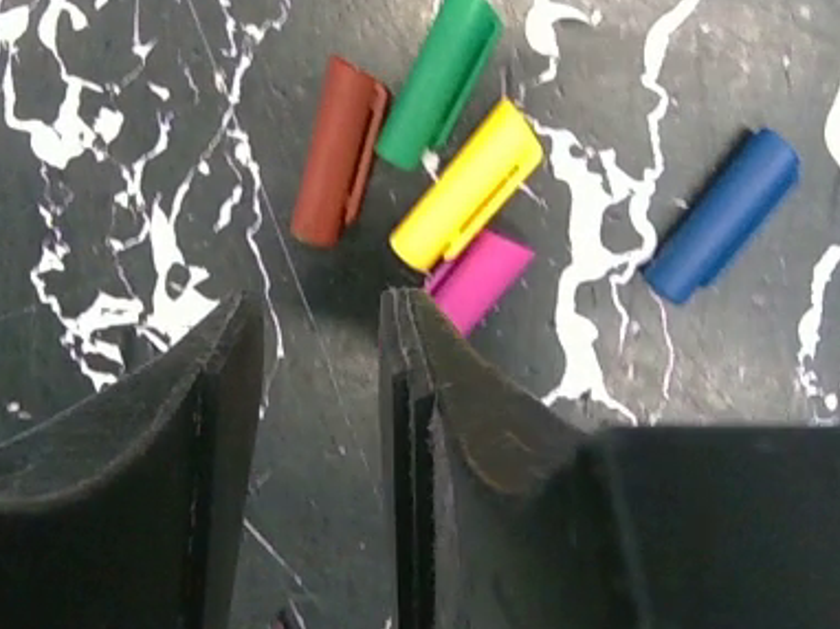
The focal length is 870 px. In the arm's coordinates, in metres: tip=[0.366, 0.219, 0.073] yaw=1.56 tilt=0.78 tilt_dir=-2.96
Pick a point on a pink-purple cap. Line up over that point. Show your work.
Pink-purple cap: pixel (469, 284)
Where the gripper would land: (369, 249)
Offset right in the image ≈ 0.024 m
Offset up in the image ≈ -0.006 m
Image right, in the arm's axes = (cos(yaw), sin(yaw)) = (cos(1.56), sin(1.56)) = (0.011, 1.000)
Image up, in the arm's axes = (-sin(yaw), cos(yaw)) = (-1.000, 0.011)
Move = offset right × image right + offset up × image up = 0.024 × (0.011, 1.000) + (-0.006) × (-1.000, 0.011) = (0.006, 0.024) m
New position = tip + move = (0.366, 0.219) + (0.006, 0.024) = (0.372, 0.243) m
Length of the move = √(0.006² + 0.024²) = 0.025 m
Lined up to begin with (within 0.02 m)? 0.025 ≥ 0.02, so no
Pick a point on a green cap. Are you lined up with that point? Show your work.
Green cap: pixel (465, 31)
Where the gripper would land: (369, 249)
Offset right in the image ≈ 0.021 m
Offset up in the image ≈ 0.050 m
Image right, in the arm's axes = (cos(yaw), sin(yaw)) = (cos(1.56), sin(1.56)) = (0.011, 1.000)
Image up, in the arm's axes = (-sin(yaw), cos(yaw)) = (-1.000, 0.011)
Move = offset right × image right + offset up × image up = 0.021 × (0.011, 1.000) + 0.050 × (-1.000, 0.011) = (-0.050, 0.022) m
New position = tip + move = (0.366, 0.219) + (-0.050, 0.022) = (0.316, 0.241) m
Length of the move = √((-0.050)² + 0.022²) = 0.055 m
Lined up (within 0.02 m)? 0.055 ≥ 0.02, so no
